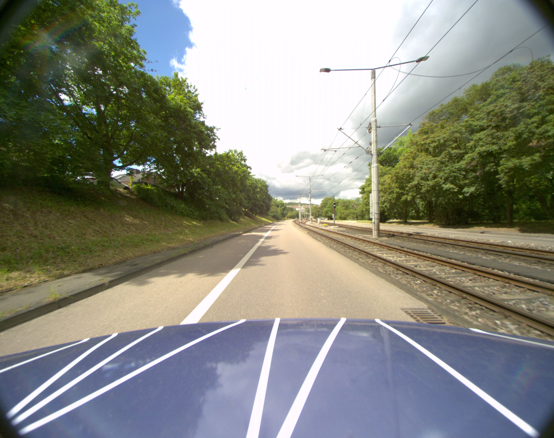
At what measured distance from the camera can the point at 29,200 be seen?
344 inches

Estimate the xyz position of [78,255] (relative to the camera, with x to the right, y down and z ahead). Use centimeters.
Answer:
(-705, 121, 687)

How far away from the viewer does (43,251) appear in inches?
248

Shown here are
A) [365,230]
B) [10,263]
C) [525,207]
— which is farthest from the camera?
[525,207]

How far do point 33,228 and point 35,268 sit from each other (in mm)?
3030

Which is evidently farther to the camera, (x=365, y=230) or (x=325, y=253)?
(x=365, y=230)

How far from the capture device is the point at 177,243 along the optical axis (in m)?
11.6

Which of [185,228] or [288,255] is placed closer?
[288,255]

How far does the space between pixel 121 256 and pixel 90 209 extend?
588 cm

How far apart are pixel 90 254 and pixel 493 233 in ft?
76.9

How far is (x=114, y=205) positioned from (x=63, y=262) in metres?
8.54

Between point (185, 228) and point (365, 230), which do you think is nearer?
point (185, 228)

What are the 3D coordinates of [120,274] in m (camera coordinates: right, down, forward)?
(-4.77, 1.60, 5.87)

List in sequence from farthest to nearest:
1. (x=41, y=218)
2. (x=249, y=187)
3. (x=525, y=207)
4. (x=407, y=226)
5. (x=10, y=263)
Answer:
(x=249, y=187) → (x=525, y=207) → (x=407, y=226) → (x=41, y=218) → (x=10, y=263)

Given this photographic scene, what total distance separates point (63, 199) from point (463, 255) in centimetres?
1888

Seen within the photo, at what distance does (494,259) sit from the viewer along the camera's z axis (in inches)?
257

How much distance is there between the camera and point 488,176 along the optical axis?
14478mm

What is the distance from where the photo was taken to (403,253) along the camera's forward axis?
25.1ft

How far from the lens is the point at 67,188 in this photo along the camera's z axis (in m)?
11.2

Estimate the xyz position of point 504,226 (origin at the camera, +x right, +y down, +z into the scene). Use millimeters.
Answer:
(18013, 446, 15511)

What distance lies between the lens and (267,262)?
7513mm

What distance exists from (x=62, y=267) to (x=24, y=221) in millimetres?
3397

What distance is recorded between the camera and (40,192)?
9796mm
